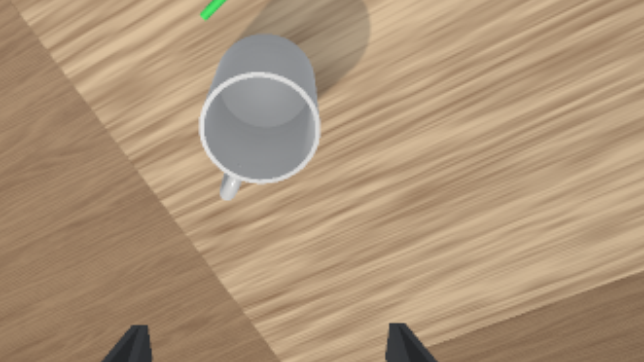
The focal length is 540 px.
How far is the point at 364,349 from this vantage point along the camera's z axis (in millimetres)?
556

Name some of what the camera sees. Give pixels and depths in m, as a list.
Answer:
- mug (261, 113): 0.419 m

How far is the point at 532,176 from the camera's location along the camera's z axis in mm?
465

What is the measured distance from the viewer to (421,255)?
19.71 inches

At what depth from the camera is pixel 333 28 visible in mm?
395

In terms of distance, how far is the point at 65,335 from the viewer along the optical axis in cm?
170.5

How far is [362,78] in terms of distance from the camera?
41.5 centimetres

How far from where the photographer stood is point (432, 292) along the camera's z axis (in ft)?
1.72

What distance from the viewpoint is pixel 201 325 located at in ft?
5.62
